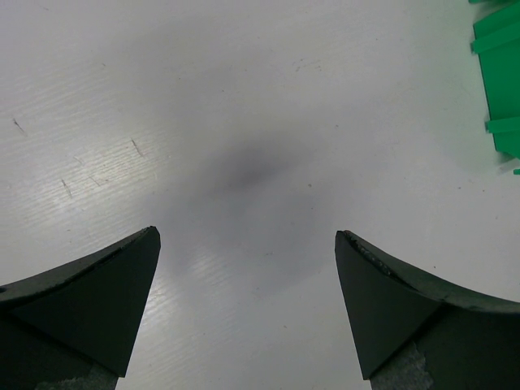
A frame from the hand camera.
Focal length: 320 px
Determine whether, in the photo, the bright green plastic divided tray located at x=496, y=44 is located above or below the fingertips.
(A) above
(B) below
A
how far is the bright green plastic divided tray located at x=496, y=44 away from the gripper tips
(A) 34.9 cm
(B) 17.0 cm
A
